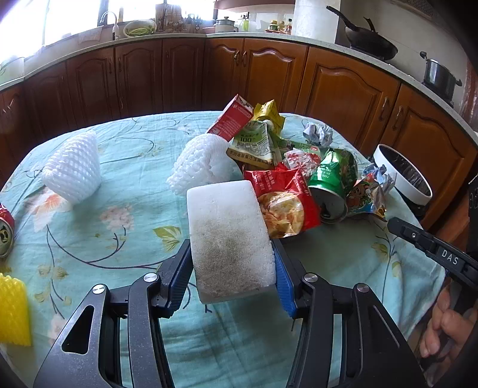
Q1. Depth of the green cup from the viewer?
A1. 15.5 cm.

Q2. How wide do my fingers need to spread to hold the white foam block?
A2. 4.3 cm.

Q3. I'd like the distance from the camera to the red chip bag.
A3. 15.2 cm.

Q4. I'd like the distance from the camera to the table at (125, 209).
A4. 17.4 cm.

